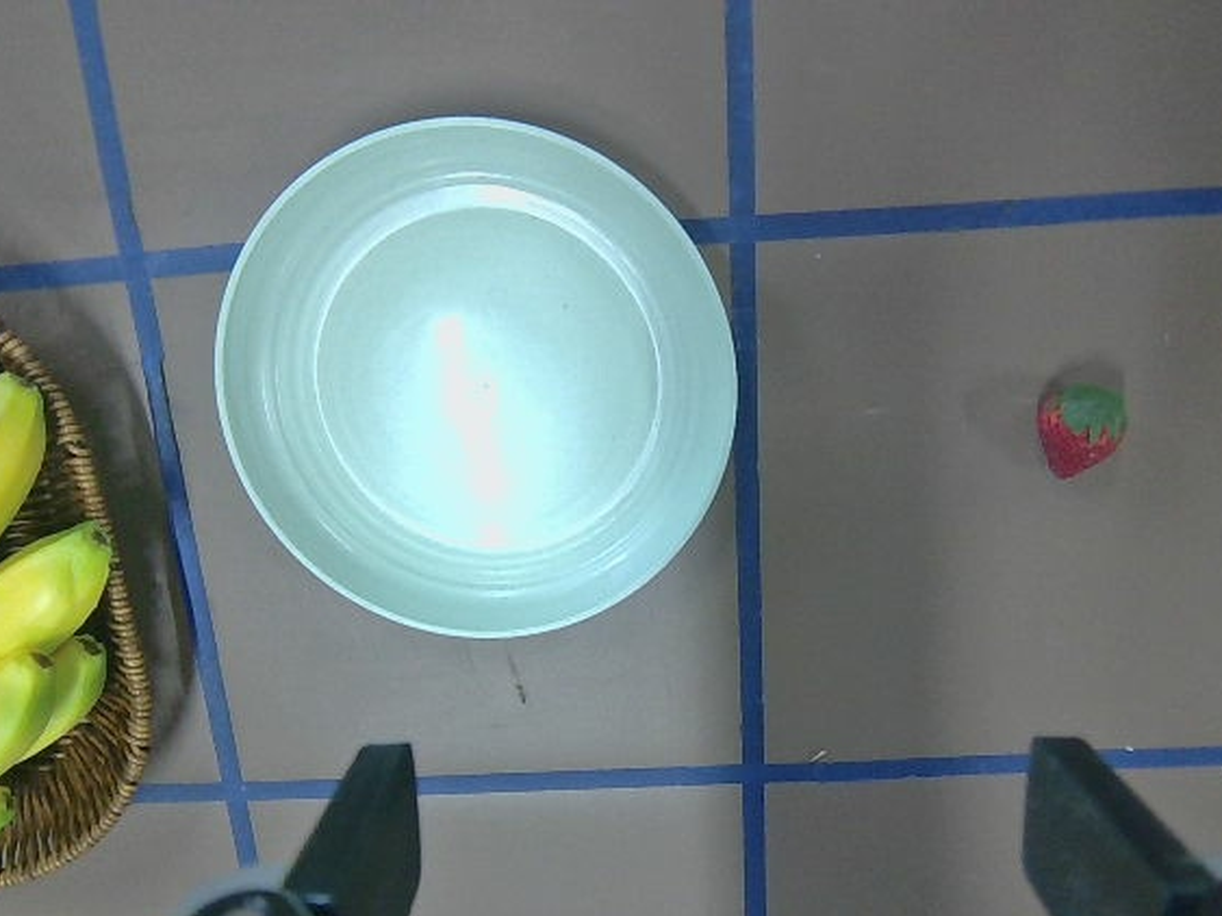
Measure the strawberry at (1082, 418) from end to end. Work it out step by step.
True size ~ 3.3 cm
Endpoints: (1082, 385), (1082, 469)
Size in the image = 469 - 385 = 84 px
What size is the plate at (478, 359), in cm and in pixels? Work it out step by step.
True size ~ 19.4 cm
Endpoints: (215, 377), (734, 377)
Size in the image = 734 - 215 = 519 px
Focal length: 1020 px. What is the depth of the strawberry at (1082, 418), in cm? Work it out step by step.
Distance from the camera = focal length * true size / size in the image = 1020 * 3.3 / 84 = 40.1 cm
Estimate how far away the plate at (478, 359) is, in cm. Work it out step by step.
Distance from the camera = focal length * true size / size in the image = 1020 * 19.4 / 519 = 38.1 cm
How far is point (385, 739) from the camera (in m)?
0.453
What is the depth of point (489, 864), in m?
0.472
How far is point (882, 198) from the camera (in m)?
0.381
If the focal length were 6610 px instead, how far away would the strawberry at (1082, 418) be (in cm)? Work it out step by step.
Distance from the camera = focal length * true size / size in the image = 6610 * 3.3 / 84 = 259.7 cm
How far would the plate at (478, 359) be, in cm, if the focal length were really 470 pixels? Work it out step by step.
Distance from the camera = focal length * true size / size in the image = 470 * 19.4 / 519 = 17.6 cm
